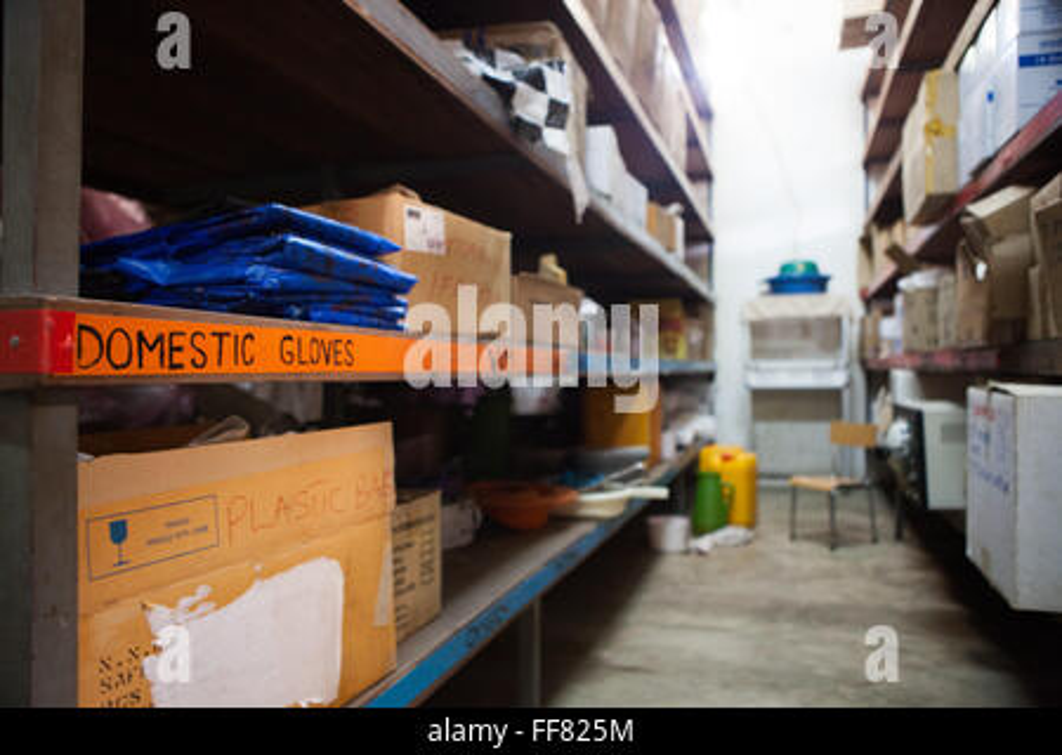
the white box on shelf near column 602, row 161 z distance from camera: 3047 mm
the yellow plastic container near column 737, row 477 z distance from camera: 4840 mm
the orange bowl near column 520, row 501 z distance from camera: 2956 mm
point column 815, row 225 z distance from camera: 6703 mm
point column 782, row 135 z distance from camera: 6723 mm
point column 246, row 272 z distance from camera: 1641 mm
